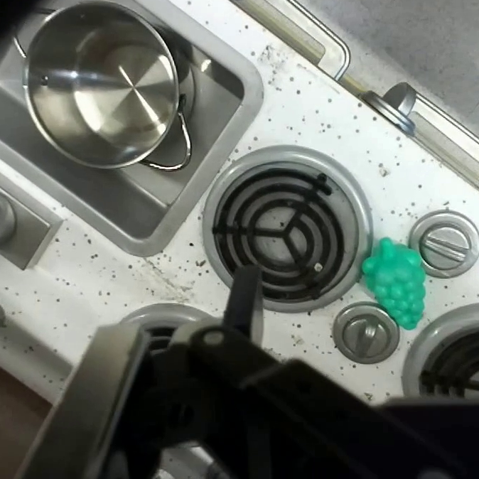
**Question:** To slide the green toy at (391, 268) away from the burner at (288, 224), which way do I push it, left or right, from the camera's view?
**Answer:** right

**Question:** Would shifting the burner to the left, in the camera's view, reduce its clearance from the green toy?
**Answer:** no

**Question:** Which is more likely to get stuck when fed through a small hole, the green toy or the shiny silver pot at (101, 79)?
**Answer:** the shiny silver pot

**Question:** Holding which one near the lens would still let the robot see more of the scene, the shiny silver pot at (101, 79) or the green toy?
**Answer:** the green toy

